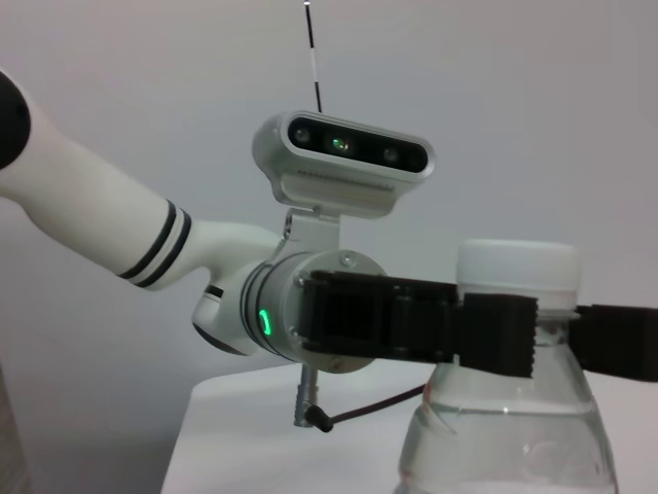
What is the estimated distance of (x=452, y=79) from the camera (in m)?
0.714

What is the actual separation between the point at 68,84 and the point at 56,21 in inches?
2.64

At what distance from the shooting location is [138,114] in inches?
27.69

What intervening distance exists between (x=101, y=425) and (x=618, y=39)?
754mm

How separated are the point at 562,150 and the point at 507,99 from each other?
0.091 metres

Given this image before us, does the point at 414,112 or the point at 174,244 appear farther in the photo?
the point at 414,112

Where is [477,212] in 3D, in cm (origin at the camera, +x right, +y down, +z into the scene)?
(17.0, -4.3, 74.9)

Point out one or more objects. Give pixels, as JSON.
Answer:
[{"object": "bottle", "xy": [514, 413]}]

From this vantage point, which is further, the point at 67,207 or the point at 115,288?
the point at 115,288

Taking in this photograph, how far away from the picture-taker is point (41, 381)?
0.742 metres

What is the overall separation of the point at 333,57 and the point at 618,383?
451 millimetres

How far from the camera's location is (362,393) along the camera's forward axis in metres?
0.650

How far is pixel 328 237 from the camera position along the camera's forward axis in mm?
336

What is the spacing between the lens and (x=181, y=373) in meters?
0.751

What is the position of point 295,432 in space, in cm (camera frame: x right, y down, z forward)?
(-3.8, 17.3, 58.5)

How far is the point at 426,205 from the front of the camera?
74.5 centimetres

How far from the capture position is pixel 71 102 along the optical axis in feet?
2.285

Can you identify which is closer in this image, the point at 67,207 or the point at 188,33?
the point at 67,207
